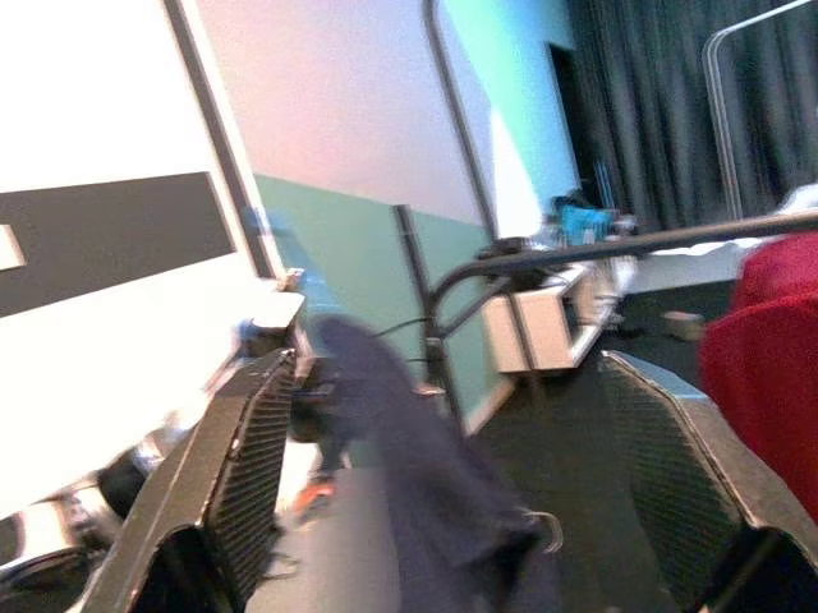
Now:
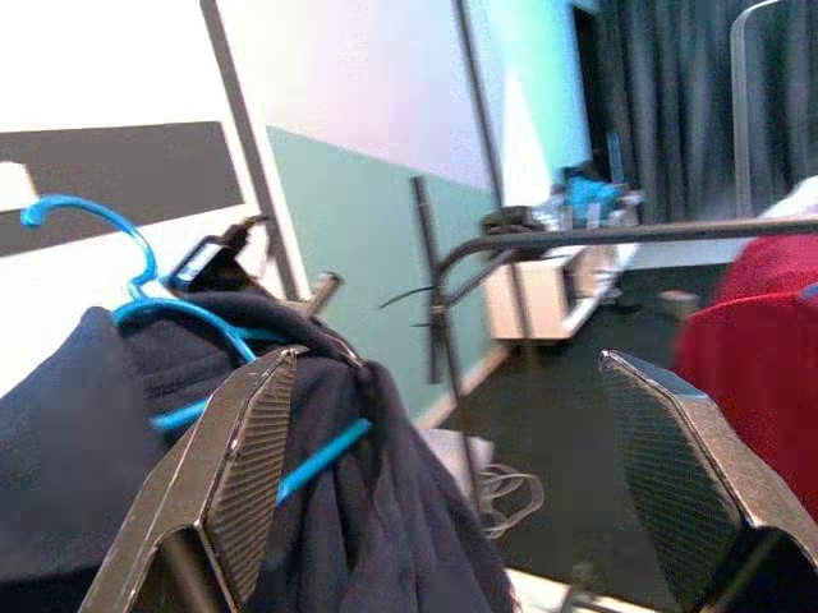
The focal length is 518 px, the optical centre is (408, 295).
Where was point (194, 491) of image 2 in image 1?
on the gripper
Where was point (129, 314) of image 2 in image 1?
moved
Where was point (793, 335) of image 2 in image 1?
[812, 342]
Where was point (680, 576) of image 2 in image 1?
on the gripper
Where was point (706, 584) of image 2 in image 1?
on the gripper
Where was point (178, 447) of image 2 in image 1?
on the gripper
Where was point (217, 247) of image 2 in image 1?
moved
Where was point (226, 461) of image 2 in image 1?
on the gripper
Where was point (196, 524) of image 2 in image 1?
on the gripper
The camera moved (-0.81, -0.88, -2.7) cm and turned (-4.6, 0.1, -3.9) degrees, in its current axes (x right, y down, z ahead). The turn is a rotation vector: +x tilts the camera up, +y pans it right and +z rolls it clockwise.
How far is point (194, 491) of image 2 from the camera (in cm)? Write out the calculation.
In image 1: it moves with the camera, so can't triangulate
Estimated depth ≈ 7.2 cm
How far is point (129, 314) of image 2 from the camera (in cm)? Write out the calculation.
In image 1: it moved, so can't triangulate
Estimated depth ≈ 25.0 cm
